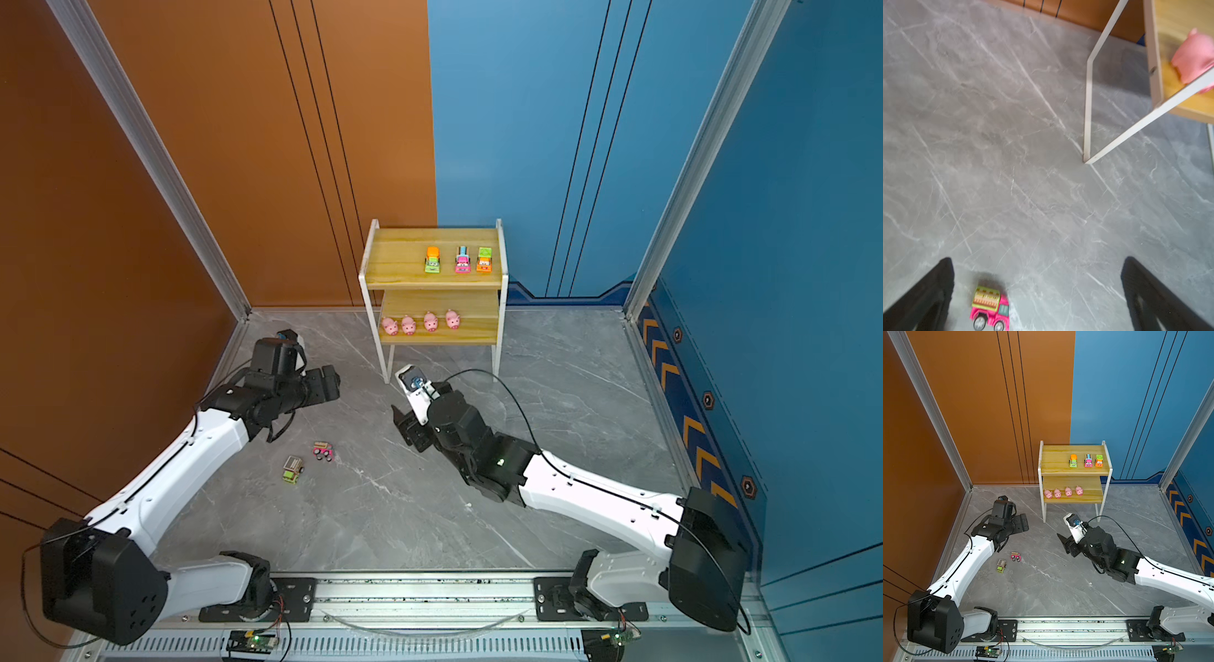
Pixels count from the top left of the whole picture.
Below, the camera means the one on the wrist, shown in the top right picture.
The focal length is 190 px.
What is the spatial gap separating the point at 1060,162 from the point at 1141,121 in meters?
0.141

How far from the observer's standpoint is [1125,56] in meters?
0.408

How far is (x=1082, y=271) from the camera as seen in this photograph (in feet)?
0.896

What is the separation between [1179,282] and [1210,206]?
152mm

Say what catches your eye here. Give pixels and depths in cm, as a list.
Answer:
- pink truck (989,309): 21.0 cm

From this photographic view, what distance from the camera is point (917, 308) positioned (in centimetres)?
6.3

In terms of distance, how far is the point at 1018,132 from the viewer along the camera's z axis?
298 millimetres

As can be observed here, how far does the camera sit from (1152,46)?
188 millimetres

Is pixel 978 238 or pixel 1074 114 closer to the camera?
pixel 978 238

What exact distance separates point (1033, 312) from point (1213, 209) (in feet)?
1.195

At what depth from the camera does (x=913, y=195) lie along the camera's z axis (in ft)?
0.778

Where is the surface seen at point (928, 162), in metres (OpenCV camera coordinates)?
(-0.169, -0.004, 0.251)

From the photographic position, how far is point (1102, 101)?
1.180ft

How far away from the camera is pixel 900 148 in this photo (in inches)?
9.68

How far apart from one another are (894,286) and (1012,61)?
348 mm

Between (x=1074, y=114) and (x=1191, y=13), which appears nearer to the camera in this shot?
(x=1191, y=13)

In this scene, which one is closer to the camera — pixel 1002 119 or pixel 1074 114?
pixel 1002 119

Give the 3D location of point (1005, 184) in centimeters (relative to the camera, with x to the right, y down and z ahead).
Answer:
(-6.4, 2.7, 27.3)
